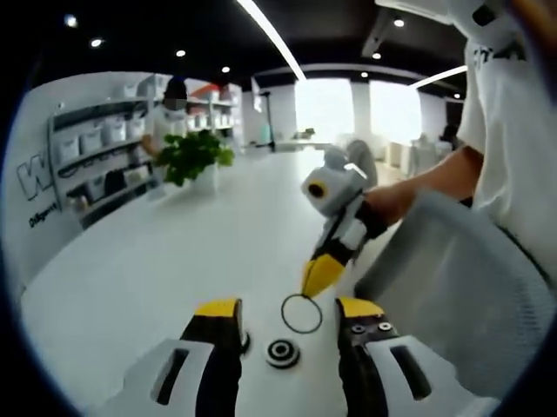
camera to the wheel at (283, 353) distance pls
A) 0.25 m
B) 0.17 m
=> B
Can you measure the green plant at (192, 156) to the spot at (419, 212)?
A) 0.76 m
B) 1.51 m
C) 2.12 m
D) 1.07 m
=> A
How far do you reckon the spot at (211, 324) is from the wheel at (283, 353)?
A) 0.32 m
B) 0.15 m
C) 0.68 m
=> B
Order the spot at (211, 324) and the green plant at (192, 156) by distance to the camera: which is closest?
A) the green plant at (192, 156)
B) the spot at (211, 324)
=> B
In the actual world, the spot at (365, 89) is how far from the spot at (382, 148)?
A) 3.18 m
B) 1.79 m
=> B
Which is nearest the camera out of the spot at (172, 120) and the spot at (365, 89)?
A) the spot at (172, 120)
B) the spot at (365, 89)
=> A
